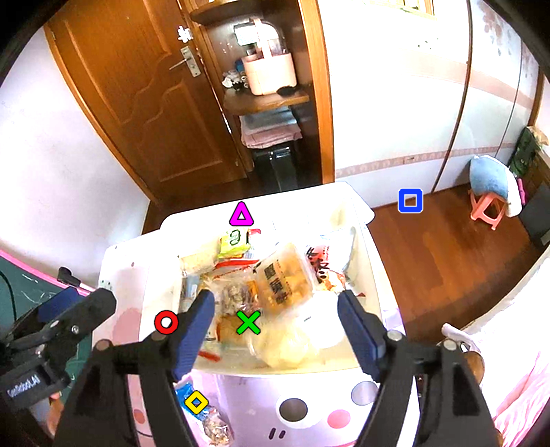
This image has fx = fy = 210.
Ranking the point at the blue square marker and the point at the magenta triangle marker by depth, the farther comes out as the point at the blue square marker.
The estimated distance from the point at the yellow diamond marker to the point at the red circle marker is 13.9 cm.
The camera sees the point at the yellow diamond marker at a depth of 22.7 cm.
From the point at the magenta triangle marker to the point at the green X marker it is 17.1 cm.
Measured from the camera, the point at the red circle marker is 28.7 cm away.
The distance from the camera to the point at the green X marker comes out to 27.9 cm.
